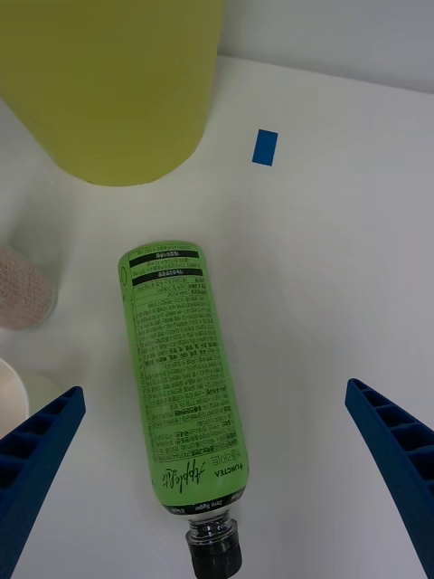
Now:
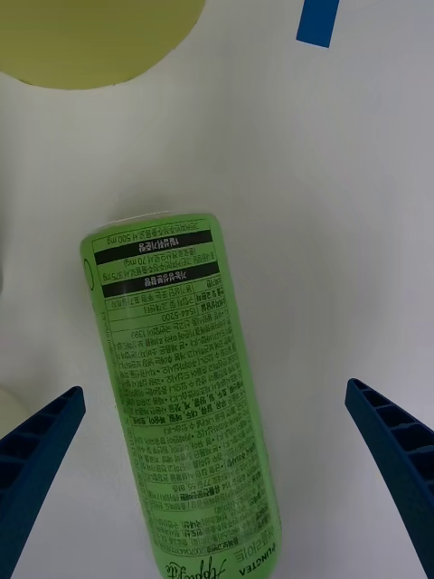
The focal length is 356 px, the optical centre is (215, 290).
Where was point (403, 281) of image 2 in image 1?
[332, 303]
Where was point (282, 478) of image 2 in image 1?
[253, 453]
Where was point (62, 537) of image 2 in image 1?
[74, 503]
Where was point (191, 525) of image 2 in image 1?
[181, 434]
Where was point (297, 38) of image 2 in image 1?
[252, 161]
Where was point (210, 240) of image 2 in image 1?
[197, 257]
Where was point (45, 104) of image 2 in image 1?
[98, 194]
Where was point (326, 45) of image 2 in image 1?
[270, 165]
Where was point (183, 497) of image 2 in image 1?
[176, 413]
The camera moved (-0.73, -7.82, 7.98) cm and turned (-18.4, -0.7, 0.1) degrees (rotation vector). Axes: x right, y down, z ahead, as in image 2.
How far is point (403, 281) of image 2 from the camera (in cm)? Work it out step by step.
In image 1: (332, 303)
Lens distortion: small
With the camera's turn undone = (332, 303) rotated by (18.4, 0.7, -0.1) degrees = (342, 185)
Shift in y = 185 - 281 = -96 px
Pixels from centre = 185 - 290 = -105 px
Depth = (focal length × move down - pixels from centre × move ahead) / shift = (356 × (-7.82) - (-105) × 7.98) / (-96) = (-2783.92 - (-837.9)) / (-96) = -1946.02 / (-96) = 20.3 cm
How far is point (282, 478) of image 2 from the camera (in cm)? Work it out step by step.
In image 1: (253, 453)
Lens distortion: small
With the camera's turn undone = (253, 453) rotated by (18.4, 0.7, -0.1) degrees = (254, 329)
Shift in y = 329 - 478 = -149 px
Pixels from centre = 329 - 290 = 39 px
Depth = (focal length × move down - pixels from centre × move ahead) / shift = (356 × (-7.82) - 39 × 7.98) / (-149) = (-2783.92 - 311.22) / (-149) = -3095.14 / (-149) = 20.8 cm
